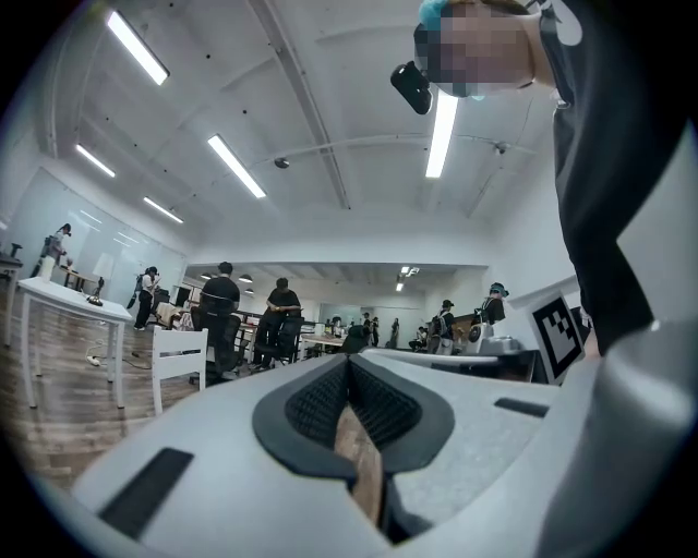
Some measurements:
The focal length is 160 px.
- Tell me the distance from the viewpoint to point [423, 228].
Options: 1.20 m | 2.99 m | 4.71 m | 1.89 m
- 2.99 m
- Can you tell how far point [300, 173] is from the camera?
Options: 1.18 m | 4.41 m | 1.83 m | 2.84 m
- 2.84 m
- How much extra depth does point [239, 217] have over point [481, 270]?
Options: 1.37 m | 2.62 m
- 1.37 m
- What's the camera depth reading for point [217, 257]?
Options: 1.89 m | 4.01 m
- 4.01 m
